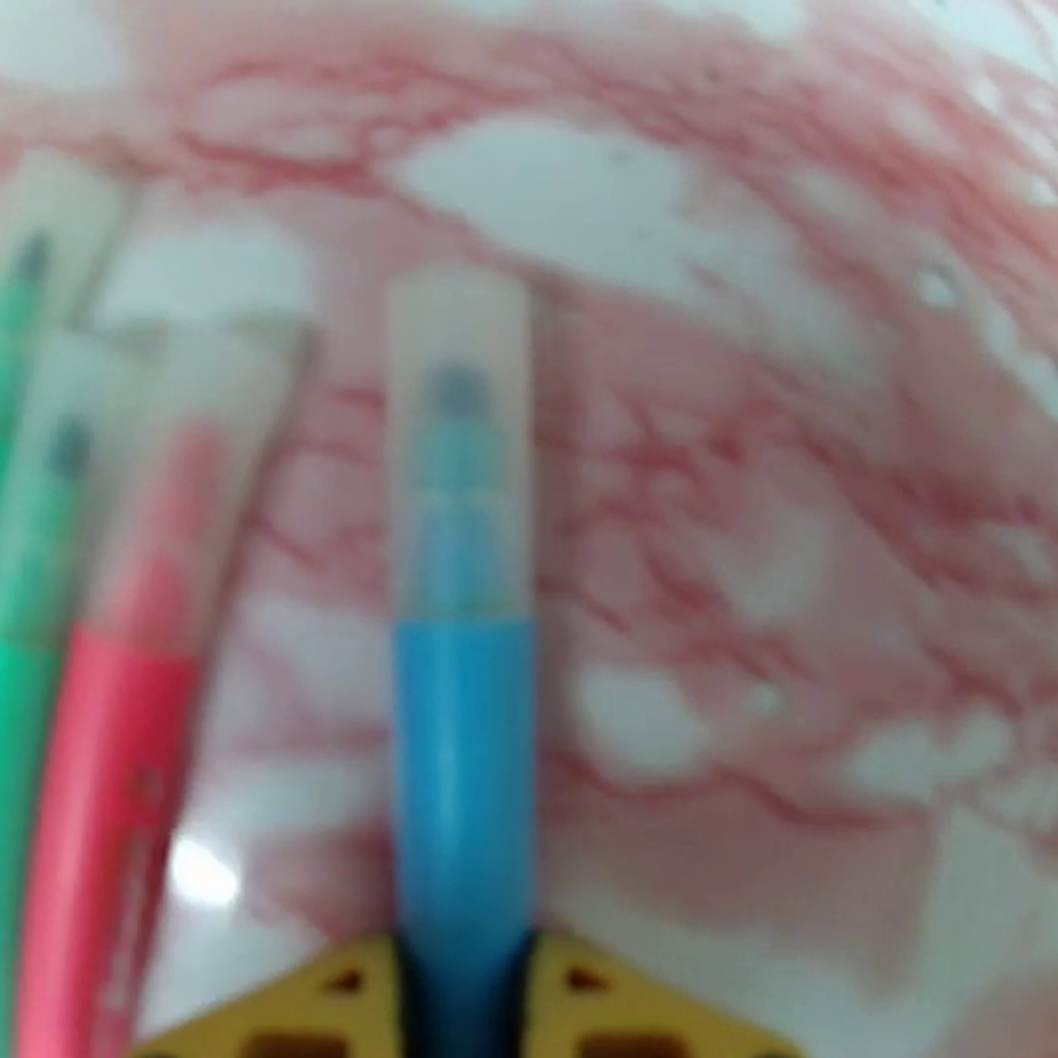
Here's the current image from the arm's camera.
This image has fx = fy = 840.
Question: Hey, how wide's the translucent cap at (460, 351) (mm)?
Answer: 16mm

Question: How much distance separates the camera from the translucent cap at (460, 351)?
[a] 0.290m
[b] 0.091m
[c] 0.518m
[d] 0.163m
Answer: b

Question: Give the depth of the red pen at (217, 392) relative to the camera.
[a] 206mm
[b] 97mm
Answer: b

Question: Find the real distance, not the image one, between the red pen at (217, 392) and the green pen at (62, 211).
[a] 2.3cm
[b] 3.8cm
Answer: b

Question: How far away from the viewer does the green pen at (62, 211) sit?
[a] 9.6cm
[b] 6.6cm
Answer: a

